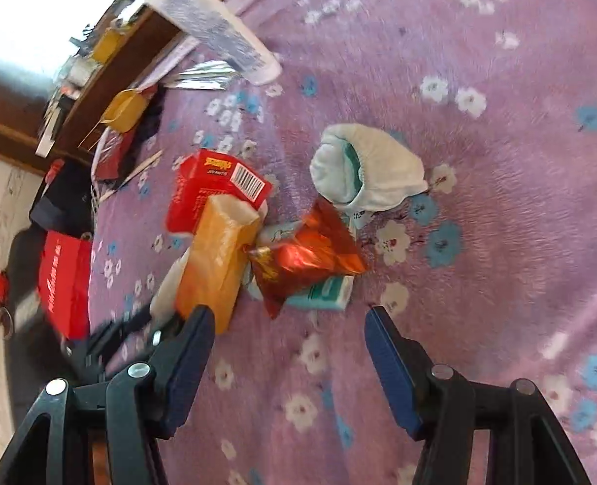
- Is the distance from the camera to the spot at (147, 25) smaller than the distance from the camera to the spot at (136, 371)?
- no
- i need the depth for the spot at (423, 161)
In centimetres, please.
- approx. 18.1 centimeters
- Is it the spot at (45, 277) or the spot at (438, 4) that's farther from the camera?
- the spot at (45, 277)
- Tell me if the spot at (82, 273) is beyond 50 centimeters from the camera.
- yes
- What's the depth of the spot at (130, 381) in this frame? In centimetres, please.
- approx. 6.8 centimeters
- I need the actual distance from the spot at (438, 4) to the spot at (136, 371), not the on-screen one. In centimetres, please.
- approx. 33.8 centimeters
